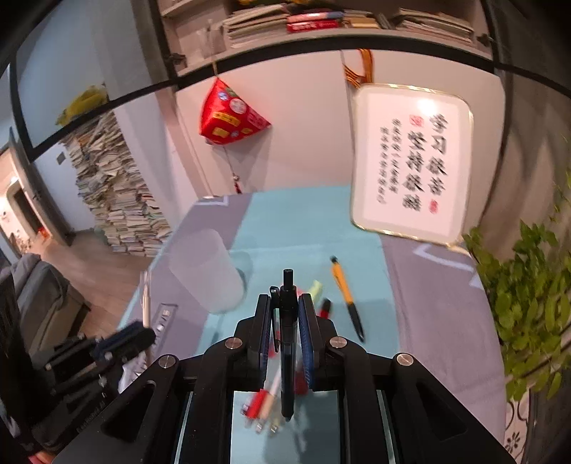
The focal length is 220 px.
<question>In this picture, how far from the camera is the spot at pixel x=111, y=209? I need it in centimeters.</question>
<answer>107.4 cm</answer>
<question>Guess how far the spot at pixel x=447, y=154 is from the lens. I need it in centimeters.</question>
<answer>24.0 cm</answer>
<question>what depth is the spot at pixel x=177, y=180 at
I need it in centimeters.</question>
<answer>70.4 cm</answer>
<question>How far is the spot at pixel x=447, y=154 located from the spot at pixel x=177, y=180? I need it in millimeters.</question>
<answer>784 mm</answer>
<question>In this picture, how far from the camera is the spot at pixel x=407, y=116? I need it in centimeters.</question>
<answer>25.2 cm</answer>
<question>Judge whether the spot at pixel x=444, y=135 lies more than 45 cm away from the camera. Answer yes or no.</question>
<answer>No</answer>
